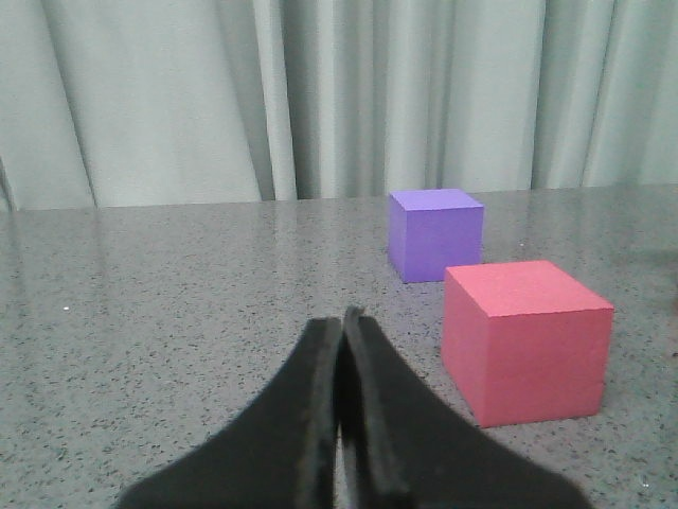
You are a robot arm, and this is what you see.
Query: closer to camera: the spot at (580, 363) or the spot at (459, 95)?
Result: the spot at (580, 363)
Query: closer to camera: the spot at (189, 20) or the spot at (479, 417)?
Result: the spot at (479, 417)
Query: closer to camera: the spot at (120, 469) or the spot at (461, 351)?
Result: the spot at (120, 469)
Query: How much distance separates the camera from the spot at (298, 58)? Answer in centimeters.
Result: 62.2 cm
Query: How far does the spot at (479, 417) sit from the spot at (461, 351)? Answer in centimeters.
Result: 3.3 cm
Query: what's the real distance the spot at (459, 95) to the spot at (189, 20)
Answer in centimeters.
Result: 33.6 cm
